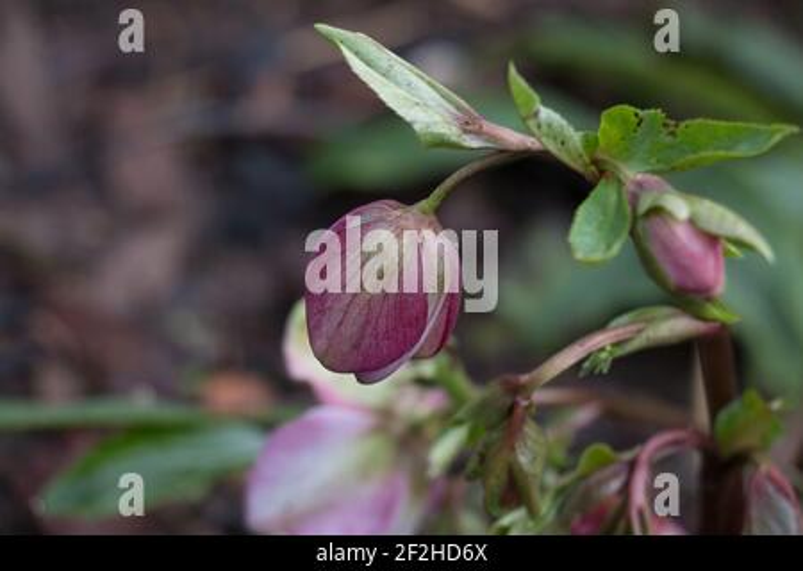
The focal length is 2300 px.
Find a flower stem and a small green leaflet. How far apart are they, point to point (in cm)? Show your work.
Flower stem: pixel (714, 466), depth ≈ 49.0 cm
Small green leaflet: pixel (680, 140), depth ≈ 43.1 cm
Difference in the image plane ≈ 6.7 cm
Depth difference = 49.0 - 43.1 = 5.9 cm
Distance = √(difference in the image plane² + depth difference²) = √(6.7² + 5.9²) = 8.9 cm
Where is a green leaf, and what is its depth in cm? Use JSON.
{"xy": [156, 466], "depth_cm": 61.8}
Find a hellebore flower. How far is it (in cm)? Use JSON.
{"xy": [343, 452], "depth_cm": 51.8}
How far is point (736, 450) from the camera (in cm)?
48.1
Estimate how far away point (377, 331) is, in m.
0.416
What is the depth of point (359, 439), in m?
0.522
